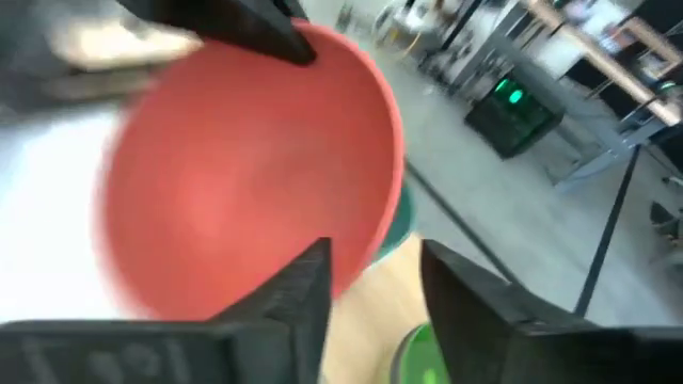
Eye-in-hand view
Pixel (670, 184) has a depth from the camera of 375.4 cm.
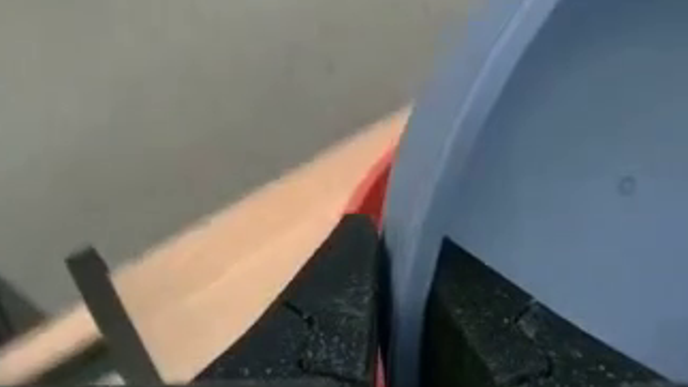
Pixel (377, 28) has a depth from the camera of 153.6 cm.
